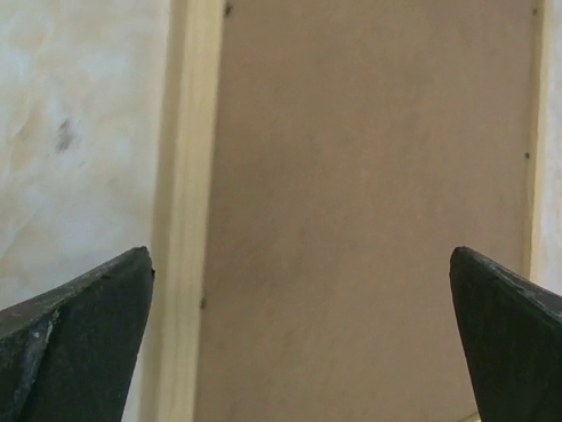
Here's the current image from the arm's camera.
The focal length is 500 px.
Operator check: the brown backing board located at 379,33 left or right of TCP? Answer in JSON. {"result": "right"}
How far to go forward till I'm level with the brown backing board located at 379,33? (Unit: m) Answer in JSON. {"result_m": 0.171}
